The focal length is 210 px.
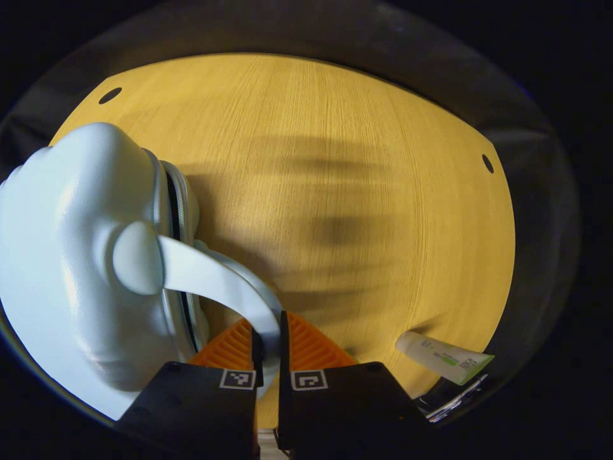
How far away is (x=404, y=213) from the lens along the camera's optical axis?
26.6 cm

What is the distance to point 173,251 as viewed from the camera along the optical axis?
94 mm

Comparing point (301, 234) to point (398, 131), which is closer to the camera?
point (301, 234)

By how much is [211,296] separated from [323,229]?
15.8 centimetres

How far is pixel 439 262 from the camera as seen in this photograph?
276 mm

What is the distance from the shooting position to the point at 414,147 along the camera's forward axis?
0.291 metres

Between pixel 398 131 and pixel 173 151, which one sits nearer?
pixel 173 151

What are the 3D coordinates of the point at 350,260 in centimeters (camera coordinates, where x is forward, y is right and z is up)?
(23.8, 5.3, -4.1)

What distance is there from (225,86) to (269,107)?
94 millimetres

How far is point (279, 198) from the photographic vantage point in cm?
22.7

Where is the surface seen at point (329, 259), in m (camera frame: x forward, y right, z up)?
(0.232, 0.027, -0.038)

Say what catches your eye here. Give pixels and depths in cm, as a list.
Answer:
- light wooden tabletop (338,160): 25.1 cm

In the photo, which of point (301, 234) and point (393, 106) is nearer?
point (301, 234)

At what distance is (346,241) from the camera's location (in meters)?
0.240

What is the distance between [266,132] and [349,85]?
0.695ft

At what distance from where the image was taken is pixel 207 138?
21.4 cm

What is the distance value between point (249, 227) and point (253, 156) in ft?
0.320

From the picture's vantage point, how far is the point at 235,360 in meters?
0.081
